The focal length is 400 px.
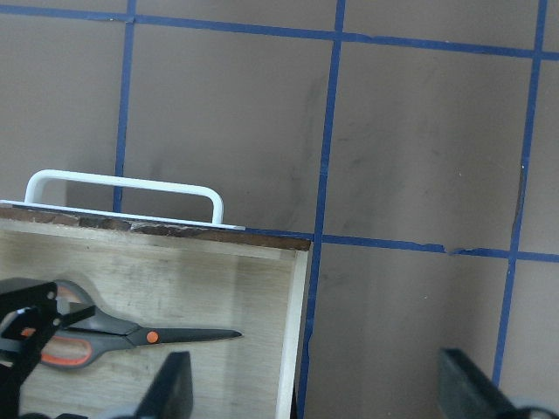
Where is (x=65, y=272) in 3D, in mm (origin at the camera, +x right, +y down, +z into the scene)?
(-205, 62, 377)

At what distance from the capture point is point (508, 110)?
47.9 centimetres

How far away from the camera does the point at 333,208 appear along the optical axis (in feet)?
1.599

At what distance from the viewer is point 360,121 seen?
0.480 metres

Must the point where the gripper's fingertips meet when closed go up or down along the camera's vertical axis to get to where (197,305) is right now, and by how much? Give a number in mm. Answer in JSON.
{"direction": "down", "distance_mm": 33}

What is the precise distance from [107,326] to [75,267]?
0.209 feet

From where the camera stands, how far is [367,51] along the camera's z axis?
0.475 m

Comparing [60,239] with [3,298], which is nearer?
[3,298]

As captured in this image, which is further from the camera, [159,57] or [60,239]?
[159,57]

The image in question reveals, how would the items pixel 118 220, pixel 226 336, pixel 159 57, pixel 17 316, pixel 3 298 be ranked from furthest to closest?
pixel 159 57
pixel 226 336
pixel 118 220
pixel 17 316
pixel 3 298

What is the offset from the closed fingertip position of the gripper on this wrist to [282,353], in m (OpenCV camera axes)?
(-0.013, 0.076, 0.215)

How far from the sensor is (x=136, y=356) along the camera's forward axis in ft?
1.230

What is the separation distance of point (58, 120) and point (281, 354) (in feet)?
1.227

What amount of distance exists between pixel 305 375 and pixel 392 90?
363 mm

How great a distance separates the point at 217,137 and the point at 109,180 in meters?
0.165

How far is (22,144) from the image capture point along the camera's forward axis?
48.2 cm

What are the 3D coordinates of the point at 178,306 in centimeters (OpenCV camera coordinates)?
(-9.9, 9.3, 37.7)

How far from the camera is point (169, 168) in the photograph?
1.589 ft

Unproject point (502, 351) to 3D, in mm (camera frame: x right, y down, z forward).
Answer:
(271, 180, 500)

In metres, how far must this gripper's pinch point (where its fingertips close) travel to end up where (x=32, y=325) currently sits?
0.179

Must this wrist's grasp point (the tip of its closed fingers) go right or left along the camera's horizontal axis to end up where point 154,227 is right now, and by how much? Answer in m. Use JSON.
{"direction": "left", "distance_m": 0.112}

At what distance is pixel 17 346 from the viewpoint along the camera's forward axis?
230 millimetres

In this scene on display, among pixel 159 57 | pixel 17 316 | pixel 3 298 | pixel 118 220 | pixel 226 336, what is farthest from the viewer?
pixel 159 57

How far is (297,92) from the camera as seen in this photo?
1.568 feet

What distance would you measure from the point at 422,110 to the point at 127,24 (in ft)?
1.188

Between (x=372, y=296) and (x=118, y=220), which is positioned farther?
(x=372, y=296)

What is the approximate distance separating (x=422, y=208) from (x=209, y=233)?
285 millimetres
